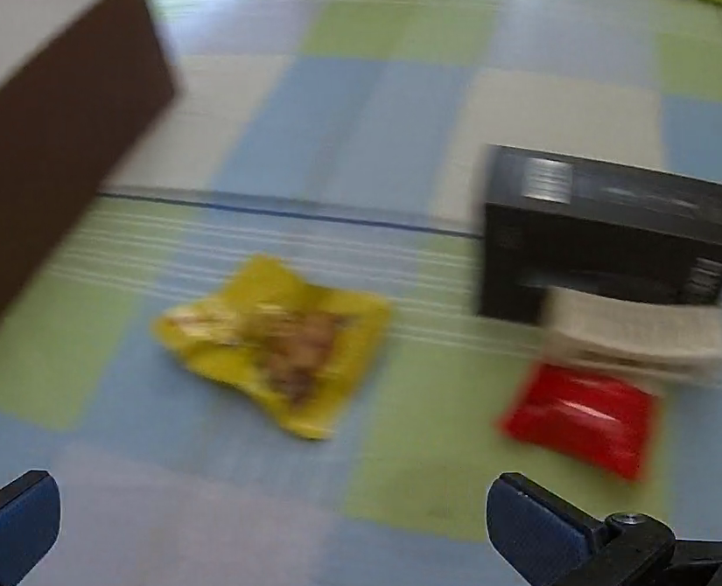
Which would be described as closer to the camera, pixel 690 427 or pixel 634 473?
pixel 634 473

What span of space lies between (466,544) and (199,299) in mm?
197

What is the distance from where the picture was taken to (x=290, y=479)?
28.6 centimetres

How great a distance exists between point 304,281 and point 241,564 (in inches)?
5.74

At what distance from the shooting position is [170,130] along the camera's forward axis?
46.3 cm

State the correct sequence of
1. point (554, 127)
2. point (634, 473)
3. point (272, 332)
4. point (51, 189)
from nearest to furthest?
point (634, 473) → point (272, 332) → point (51, 189) → point (554, 127)

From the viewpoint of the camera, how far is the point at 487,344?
324 mm

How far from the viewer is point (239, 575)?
0.26 m

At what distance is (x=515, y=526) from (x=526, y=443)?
0.18m

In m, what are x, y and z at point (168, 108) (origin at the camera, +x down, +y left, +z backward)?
(-0.144, 0.146, -0.479)

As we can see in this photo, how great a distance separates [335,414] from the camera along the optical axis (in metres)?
0.31

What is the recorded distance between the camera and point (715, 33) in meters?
0.49

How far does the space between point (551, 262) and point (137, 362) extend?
0.710ft

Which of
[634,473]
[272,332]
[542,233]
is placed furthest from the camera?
[272,332]

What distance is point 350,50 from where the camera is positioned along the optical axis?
502 mm

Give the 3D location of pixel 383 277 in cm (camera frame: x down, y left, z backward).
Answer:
(-0.8, -1.2, -35.8)

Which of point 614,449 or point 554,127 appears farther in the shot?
point 554,127

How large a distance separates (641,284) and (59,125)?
0.34 meters

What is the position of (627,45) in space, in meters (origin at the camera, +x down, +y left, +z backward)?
(-0.201, -0.222, -0.480)

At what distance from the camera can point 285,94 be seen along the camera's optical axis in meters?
0.47

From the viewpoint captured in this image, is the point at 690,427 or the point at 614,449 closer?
the point at 614,449

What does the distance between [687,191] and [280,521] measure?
236 mm

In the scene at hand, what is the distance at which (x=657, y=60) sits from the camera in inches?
18.33
